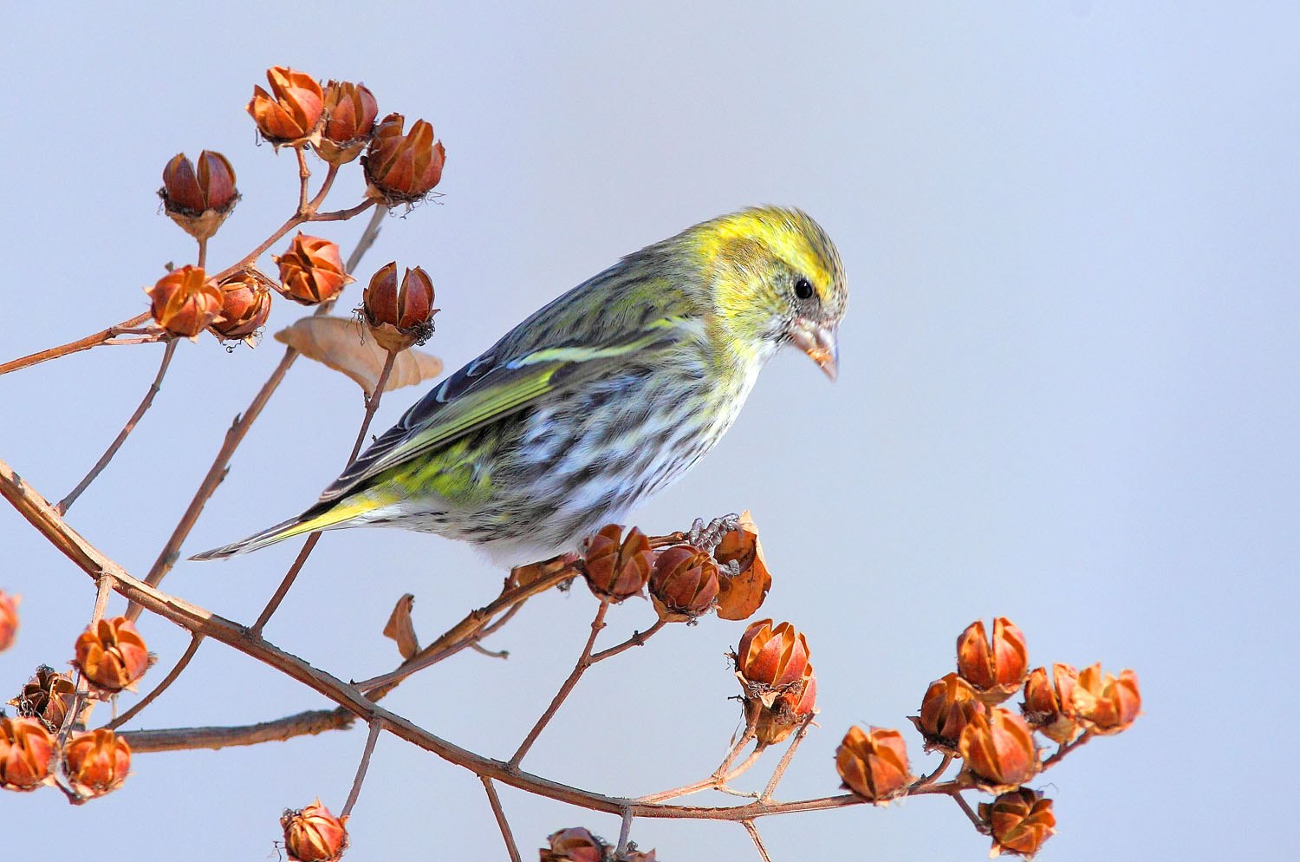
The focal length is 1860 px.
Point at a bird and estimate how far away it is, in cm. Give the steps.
Position in the image: (595, 395)
Edge pixels: (195, 555), (835, 254)
Span in the image = sqrt((835 - 195)^2 + (555 - 254)^2) = 707 px
Physical span ≈ 12.8 cm
Depth = focal length * physical span / span in the image = 1860 * 12.8 / 707 = 33.7 cm
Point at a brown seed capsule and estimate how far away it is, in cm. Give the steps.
Position in the image: (746, 572)
Edge pixels: (740, 619), (744, 511)
Span in the image = sqrt((744 - 740)^2 + (619 - 511)^2) = 108 px
Physical span ≈ 1.5 cm
Depth = focal length * physical span / span in the image = 1860 * 1.5 / 108 = 25.8 cm
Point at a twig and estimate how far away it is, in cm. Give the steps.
Position in the image: (351, 695)
Edge pixels: (0, 493), (949, 792)
Span in the image = sqrt((949 - 0)^2 + (792 - 493)^2) = 995 px
Physical span ≈ 12.6 cm
Depth = focal length * physical span / span in the image = 1860 * 12.6 / 995 = 23.6 cm
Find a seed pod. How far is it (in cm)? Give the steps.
Position in the image: (403, 161)
Edge pixels: (390, 205), (416, 120)
Span in the image = sqrt((416 - 390)^2 + (205 - 120)^2) = 89 px
Physical span ≈ 1.3 cm
Depth = focal length * physical span / span in the image = 1860 * 1.3 / 89 = 27.2 cm
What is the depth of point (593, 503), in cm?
32.6
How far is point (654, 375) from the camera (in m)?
0.34
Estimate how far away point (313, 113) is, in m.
0.25
